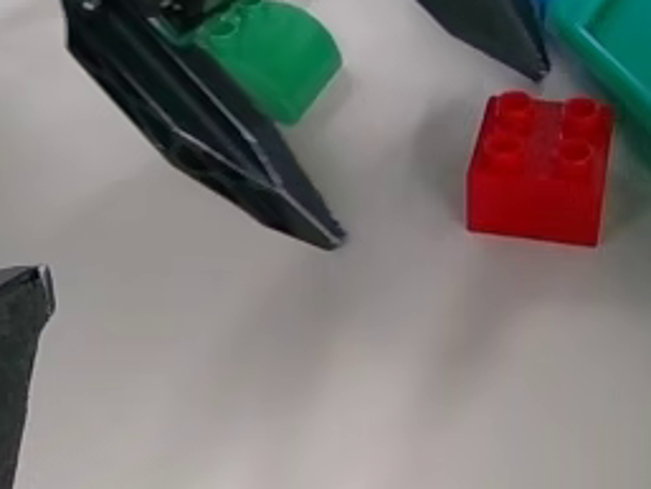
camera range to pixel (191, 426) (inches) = 8.3
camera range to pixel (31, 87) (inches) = 12.2
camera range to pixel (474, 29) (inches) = 10.1
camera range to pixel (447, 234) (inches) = 9.5
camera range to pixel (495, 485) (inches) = 7.6
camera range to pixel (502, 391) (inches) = 8.2
